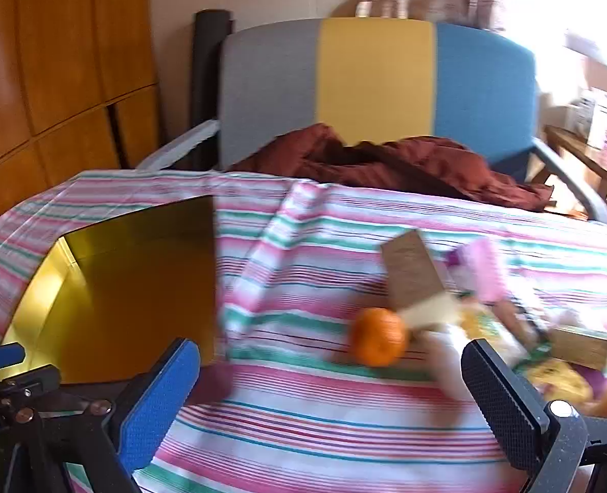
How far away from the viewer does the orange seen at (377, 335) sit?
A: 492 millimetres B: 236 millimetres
B
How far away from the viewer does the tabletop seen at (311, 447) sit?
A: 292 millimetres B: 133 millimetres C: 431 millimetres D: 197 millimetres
D
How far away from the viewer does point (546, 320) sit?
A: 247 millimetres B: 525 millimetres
A
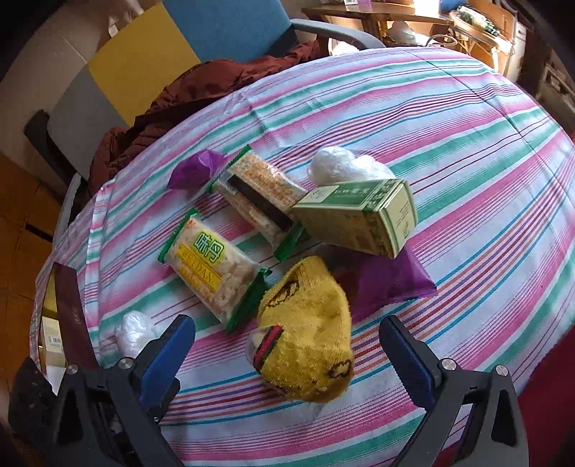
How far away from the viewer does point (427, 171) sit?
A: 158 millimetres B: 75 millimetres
A
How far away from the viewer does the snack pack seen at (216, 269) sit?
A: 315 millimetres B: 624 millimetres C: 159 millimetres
C
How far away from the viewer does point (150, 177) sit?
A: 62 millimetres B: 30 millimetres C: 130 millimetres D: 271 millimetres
D
